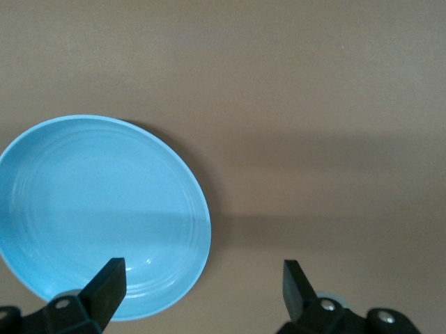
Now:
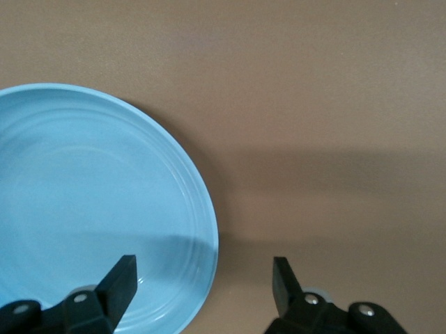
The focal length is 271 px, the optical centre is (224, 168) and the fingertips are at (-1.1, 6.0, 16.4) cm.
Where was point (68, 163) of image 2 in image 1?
[88, 172]
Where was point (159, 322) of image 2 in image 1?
[170, 287]
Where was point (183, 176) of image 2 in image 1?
[178, 171]
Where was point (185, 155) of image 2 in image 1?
[177, 157]
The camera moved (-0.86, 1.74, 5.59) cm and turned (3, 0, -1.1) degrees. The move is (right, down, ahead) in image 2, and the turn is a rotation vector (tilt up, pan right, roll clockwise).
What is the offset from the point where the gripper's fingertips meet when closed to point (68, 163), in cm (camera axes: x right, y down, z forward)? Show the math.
Match in image 1: (88, 172)
Lens distortion: small
With the camera's turn undone = (88, 172) rotated by (-3, 0, 1.1) degrees = (88, 184)
Parallax in y = 184 - 163 = 21 px
Pixels from centre = 184 - 168 = 16 px
Depth = (focal length * move down - pixels from centre * move ahead) / parallax = (271 * 1.74 - 16 * 5.59) / 21 = (471.54 - 89.44) / 21 = 382.1 / 21 = 18.2 cm
Right of the camera = (x - centre x) * depth / focal length = (68 - 224) * 18.2 / 271 = -10.5 cm
Down from the camera = (y - centre y) * depth / focal length = (163 - 168) * 18.2 / 271 = -0.3 cm
Offset = (right, down, depth) - fingertips = (-10.5, -0.3, 18.2) - (-1.1, 6.0, 16.4) = (-9.4, -6.3, 1.8) cm
Between the fingers? no
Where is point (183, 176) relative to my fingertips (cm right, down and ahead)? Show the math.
Match in image 1: (178, 171)
Lens distortion: small
With the camera's turn undone = (178, 171) rotated by (-3, 0, 1.1) degrees = (178, 184)
Parallax in y = 184 - 176 = 8 px, too small to triangulate
Depth by eye ≈ 18.2 cm
Right of the camera = (x - centre x) * depth / focal length = (183 - 224) * 18.2 / 271 = -2.8 cm
Down from the camera = (y - centre y) * depth / focal length = (176 - 168) * 18.2 / 271 = 0.5 cm
Offset = (right, down, depth) - fingertips = (-2.8, 0.5, 18.2) - (-1.1, 6.0, 16.4) = (-1.7, -5.5, 1.8) cm
Between the fingers? no
